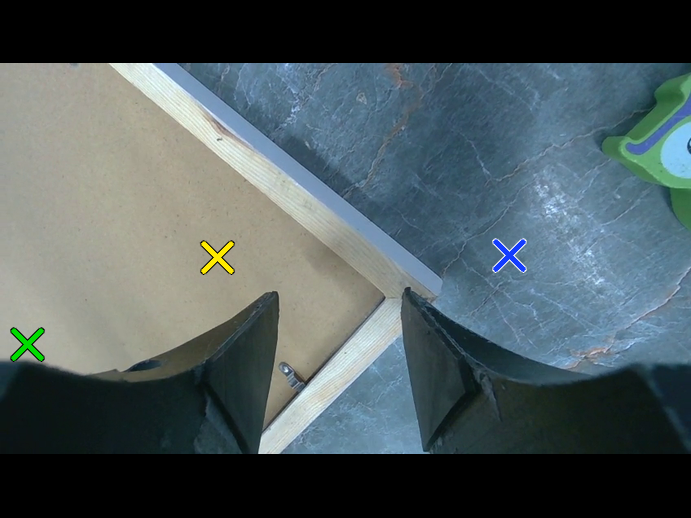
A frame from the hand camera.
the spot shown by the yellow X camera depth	200 millimetres
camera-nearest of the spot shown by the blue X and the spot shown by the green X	The spot shown by the blue X
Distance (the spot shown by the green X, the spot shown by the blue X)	396 millimetres
